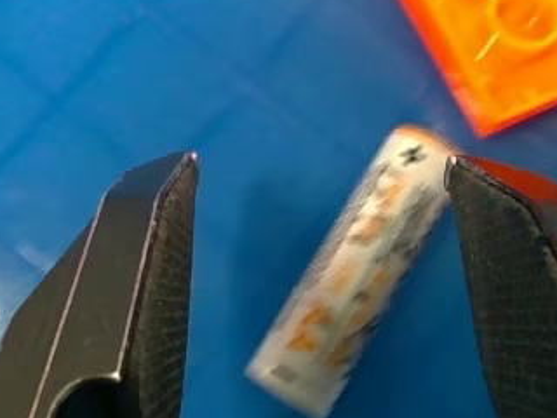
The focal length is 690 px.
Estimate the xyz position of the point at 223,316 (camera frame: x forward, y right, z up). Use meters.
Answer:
(0.119, -0.009, -0.018)

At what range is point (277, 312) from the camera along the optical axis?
11.9cm

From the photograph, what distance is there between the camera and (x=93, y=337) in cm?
6.4

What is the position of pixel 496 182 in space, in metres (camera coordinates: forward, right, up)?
(0.090, 0.028, 0.004)

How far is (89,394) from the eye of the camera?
2.43 inches

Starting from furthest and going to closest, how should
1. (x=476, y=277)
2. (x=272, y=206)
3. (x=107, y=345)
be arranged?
1. (x=272, y=206)
2. (x=476, y=277)
3. (x=107, y=345)

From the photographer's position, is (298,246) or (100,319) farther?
(298,246)

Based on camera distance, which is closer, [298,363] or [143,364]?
[143,364]

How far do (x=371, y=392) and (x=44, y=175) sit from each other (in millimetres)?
68

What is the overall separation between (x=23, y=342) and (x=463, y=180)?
0.217ft

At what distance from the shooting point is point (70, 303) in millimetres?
67

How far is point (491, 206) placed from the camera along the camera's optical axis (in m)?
0.09

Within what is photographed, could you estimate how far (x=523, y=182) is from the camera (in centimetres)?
8.9

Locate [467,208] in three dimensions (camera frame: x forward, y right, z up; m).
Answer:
(0.103, 0.027, 0.000)

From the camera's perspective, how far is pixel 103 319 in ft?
0.21

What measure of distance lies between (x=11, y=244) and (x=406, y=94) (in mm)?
77

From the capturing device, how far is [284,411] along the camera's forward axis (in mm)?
114

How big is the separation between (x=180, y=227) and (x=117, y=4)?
0.06 meters

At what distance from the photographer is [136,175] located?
0.10 m

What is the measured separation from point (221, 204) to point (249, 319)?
2.1 cm

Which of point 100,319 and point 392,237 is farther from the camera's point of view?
point 392,237

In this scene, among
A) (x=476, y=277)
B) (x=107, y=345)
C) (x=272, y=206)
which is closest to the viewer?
(x=107, y=345)

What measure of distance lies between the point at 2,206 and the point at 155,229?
5.9 centimetres
